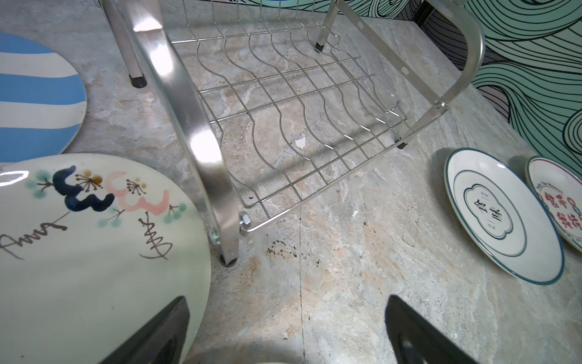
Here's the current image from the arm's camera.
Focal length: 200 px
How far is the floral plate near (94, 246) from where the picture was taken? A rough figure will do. 16 cm
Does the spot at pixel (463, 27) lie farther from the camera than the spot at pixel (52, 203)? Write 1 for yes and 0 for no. 1
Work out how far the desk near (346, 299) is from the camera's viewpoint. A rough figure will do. 21 cm
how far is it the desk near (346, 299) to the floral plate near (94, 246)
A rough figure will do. 23 cm
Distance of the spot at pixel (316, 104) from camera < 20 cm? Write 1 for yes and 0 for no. 0
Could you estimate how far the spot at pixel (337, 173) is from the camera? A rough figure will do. 27 cm
